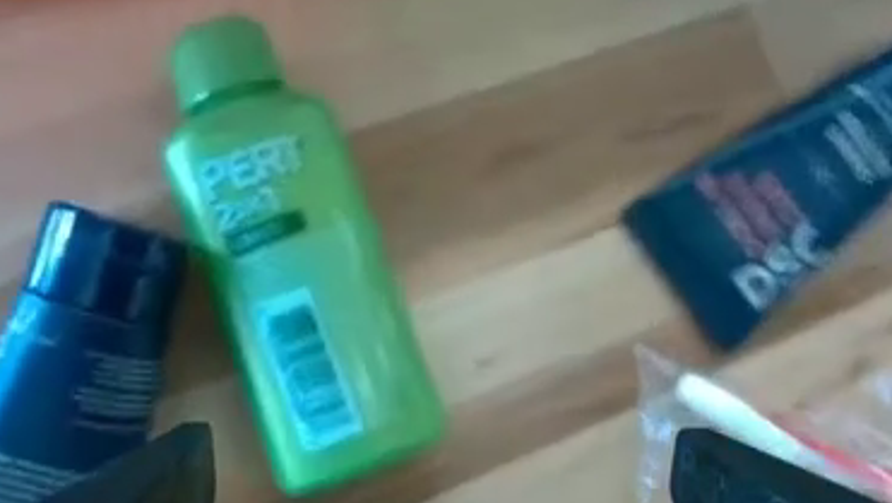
**If you had to point to where the navy tube is, would you point left or right of centre?
(A) left
(B) right**
(B) right

**To get the navy tube sliding toward the green mini bottle at [296, 253], which side of it do I hit, left or right, camera view?
(A) left
(B) right**
(B) right

**Which side of the image centre is crowded by the green mini bottle at [296, 253], right or left?
(A) left
(B) right**
(A) left

**Which of the green mini bottle at [296, 253] or the navy tube sits with a smaller gap to the image's upper border?
(A) the navy tube
(B) the green mini bottle**
(A) the navy tube

